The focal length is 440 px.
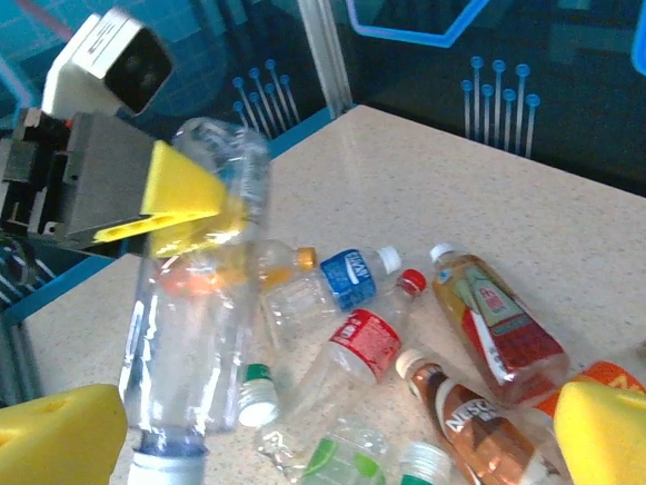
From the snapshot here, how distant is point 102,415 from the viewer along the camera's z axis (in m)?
0.086

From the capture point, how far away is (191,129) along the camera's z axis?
230 mm

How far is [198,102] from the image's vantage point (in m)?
0.768

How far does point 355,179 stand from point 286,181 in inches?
4.87

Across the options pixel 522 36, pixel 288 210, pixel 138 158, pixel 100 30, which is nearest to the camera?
pixel 138 158

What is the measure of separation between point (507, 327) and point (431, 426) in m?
0.115

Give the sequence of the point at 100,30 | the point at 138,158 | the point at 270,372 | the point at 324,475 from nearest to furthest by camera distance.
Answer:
the point at 138,158 < the point at 100,30 < the point at 324,475 < the point at 270,372

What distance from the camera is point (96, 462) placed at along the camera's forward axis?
0.084 meters

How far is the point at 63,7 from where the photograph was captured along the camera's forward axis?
601 millimetres

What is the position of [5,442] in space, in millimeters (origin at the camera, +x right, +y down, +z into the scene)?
(-50, 31, 69)

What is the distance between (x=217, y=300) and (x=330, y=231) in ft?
1.389

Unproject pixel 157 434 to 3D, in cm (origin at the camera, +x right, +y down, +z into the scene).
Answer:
(-7.5, 8.7, 19.6)

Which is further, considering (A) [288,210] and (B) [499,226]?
(A) [288,210]

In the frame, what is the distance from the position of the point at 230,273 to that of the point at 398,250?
0.379m

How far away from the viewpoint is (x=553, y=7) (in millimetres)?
494

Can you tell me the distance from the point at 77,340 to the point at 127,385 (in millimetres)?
473

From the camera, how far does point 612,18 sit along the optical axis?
454 mm

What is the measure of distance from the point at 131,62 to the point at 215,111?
57.9 centimetres

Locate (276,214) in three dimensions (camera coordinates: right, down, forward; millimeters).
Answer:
(-73, -45, 689)

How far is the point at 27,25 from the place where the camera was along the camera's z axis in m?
0.587

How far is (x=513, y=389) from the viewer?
35.9 centimetres

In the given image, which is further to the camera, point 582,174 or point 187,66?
point 187,66

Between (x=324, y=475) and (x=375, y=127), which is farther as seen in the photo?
(x=375, y=127)
